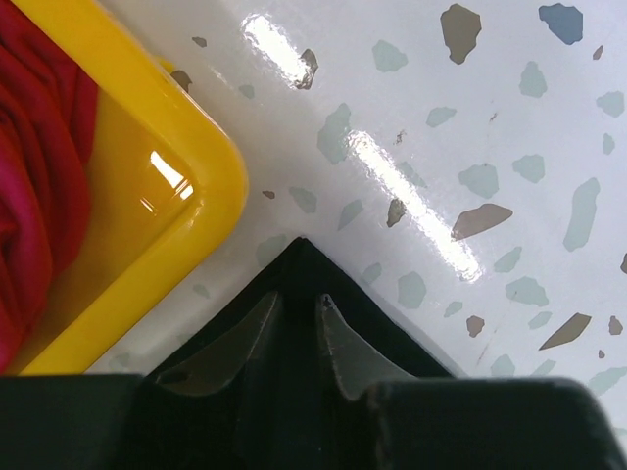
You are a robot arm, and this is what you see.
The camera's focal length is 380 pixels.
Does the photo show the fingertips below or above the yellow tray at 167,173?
below

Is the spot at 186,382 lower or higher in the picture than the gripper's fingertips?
lower

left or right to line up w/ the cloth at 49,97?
left

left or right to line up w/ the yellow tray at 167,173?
left

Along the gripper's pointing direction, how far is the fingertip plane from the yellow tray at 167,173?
0.037 m

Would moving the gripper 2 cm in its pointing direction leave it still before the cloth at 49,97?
yes

